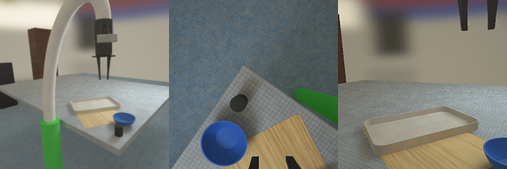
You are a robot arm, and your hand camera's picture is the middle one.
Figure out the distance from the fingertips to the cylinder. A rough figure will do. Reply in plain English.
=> Approximately 0.19 m.
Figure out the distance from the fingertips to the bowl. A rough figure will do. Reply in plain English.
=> Approximately 0.26 m.
